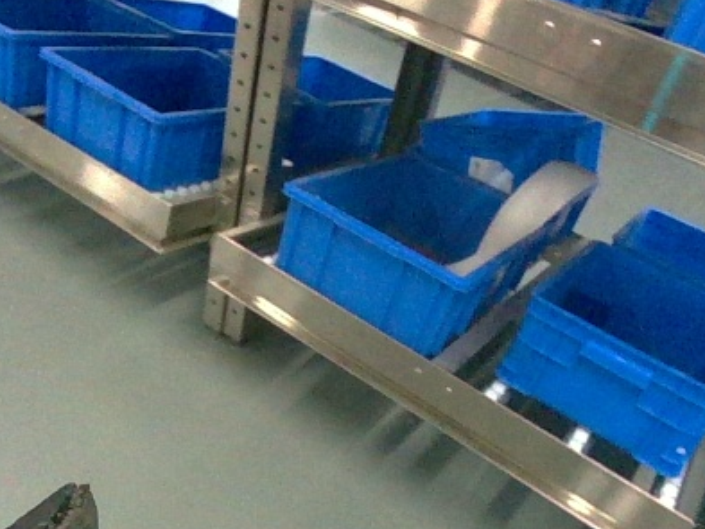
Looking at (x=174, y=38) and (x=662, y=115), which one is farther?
(x=174, y=38)

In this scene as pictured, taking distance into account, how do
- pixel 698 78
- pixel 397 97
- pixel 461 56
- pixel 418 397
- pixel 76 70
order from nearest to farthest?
pixel 698 78 → pixel 461 56 → pixel 418 397 → pixel 76 70 → pixel 397 97

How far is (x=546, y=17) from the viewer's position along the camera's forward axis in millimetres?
871

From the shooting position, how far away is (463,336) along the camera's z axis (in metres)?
1.257

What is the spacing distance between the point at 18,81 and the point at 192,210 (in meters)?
0.524

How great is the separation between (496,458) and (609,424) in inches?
7.14

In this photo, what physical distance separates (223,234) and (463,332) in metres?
0.469

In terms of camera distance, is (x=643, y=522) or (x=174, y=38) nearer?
(x=643, y=522)

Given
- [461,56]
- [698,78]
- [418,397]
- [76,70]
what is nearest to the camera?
[698,78]

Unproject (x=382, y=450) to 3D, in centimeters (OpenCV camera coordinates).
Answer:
(6.2, 39.0, 147.3)

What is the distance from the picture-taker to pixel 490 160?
1.608 meters

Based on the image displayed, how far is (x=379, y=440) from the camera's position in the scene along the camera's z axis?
4.907ft

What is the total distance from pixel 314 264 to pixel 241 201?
280mm

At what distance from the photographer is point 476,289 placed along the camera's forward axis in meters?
1.194

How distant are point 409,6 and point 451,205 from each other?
674 mm

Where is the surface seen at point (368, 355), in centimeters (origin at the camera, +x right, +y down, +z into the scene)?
(2.6, 15.5, 120.2)

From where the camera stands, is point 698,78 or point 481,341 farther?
point 481,341

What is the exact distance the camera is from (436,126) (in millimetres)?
1646

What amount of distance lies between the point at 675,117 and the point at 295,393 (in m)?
0.984

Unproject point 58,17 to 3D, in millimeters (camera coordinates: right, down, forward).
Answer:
(-792, -663, 1961)

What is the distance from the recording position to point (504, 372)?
1192 millimetres

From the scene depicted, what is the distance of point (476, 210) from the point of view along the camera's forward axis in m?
1.558

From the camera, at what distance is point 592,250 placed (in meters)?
1.425
